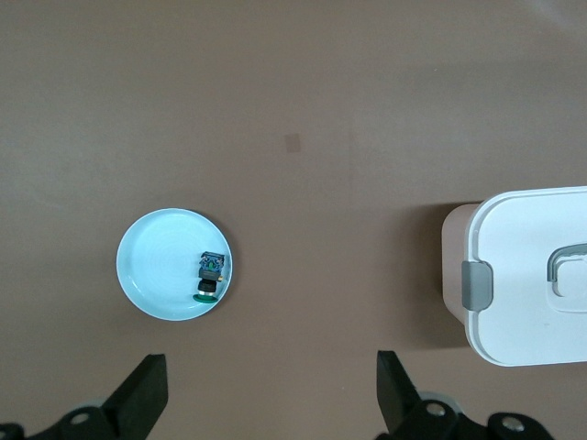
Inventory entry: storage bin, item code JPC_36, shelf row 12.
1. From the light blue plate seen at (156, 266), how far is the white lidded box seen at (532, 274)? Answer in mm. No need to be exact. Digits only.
556
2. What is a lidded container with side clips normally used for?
It is normally used to store things and keep them covered.
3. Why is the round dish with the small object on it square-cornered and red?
It isn't; the dish is round and light blue.
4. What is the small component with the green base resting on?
Plate
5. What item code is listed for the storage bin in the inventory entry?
The item code listed is JPC_36.
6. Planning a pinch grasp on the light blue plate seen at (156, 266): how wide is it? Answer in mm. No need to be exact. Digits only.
188
